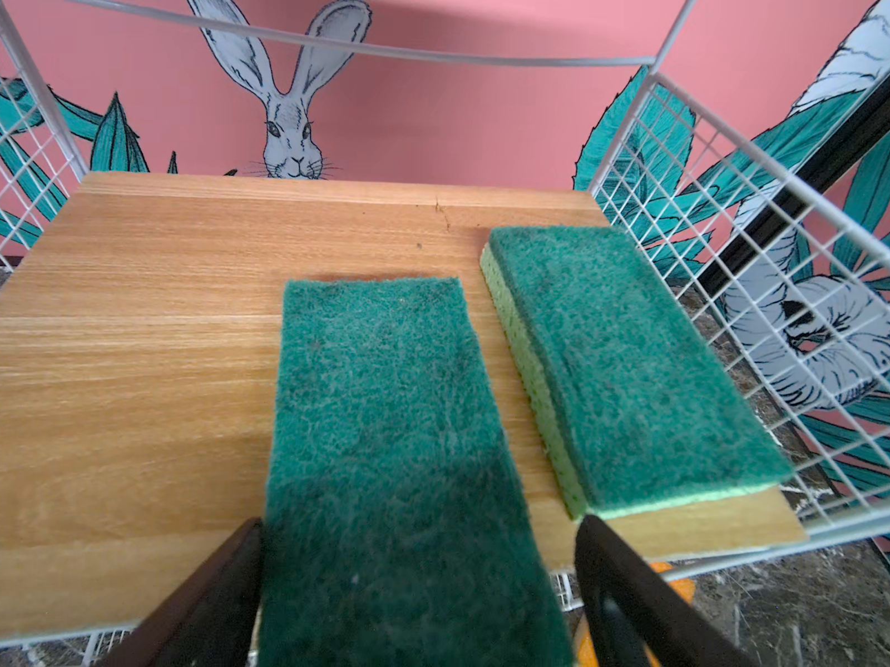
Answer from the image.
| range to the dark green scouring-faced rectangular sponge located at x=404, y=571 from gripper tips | 0.7 centimetres. |
